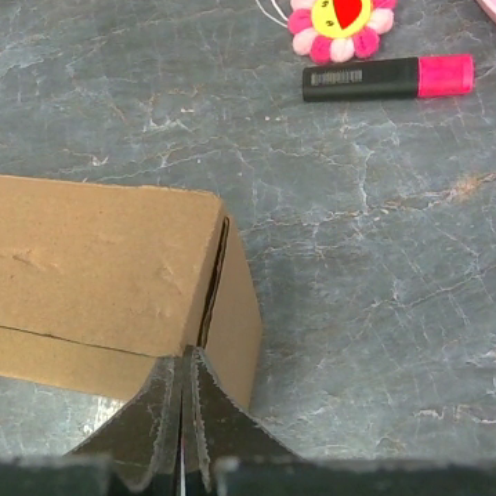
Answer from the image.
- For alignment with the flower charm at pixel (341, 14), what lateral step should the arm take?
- 10.5 cm right
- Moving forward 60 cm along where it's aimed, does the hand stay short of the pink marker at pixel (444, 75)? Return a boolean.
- false
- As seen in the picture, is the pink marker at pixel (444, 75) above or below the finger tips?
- above
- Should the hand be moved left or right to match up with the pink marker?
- right
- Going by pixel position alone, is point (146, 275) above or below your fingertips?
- above
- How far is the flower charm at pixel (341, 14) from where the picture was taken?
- about 35.9 cm
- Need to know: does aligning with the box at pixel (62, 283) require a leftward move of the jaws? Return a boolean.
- true
